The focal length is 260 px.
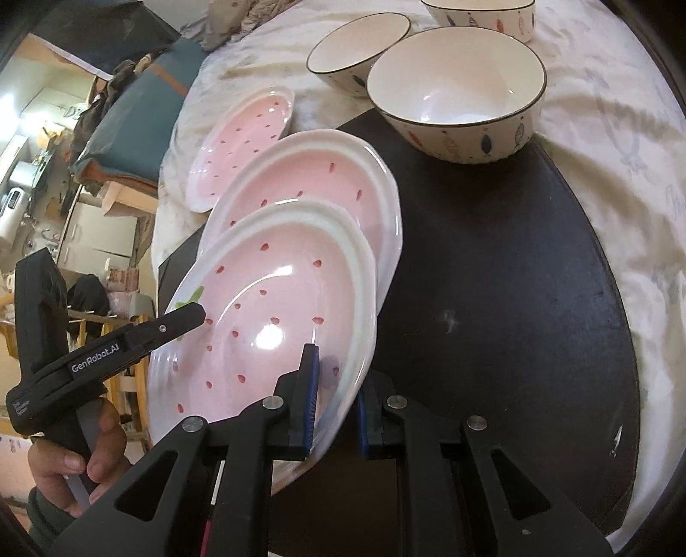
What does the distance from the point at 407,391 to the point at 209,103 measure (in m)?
0.61

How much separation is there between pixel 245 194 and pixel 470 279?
19.8cm

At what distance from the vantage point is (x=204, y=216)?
0.31 meters

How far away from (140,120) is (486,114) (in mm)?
707

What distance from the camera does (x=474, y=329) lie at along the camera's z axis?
0.425 feet

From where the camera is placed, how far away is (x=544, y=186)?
116mm

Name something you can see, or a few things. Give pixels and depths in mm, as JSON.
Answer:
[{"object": "mat", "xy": [514, 300], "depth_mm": 120}, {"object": "teal cushion", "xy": [142, 112], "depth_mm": 425}, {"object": "pink strawberry plate", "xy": [274, 295], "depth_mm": 169}]

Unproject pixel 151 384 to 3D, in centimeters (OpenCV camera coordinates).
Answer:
(-14.5, 7.9, 16.4)

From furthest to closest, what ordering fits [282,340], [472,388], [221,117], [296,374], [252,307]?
1. [221,117]
2. [252,307]
3. [282,340]
4. [472,388]
5. [296,374]

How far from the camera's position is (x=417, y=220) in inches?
6.33

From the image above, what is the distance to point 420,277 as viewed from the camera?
0.502ft

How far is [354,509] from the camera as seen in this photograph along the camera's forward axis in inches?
5.53

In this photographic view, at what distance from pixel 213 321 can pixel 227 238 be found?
2.53 inches

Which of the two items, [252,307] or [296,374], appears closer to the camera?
[296,374]

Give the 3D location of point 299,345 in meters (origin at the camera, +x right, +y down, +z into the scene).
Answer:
(-0.019, 0.035, 0.148)

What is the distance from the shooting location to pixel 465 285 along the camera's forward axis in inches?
5.39

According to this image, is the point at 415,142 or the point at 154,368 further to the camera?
the point at 154,368

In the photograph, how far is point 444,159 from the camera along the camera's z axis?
13.7 cm
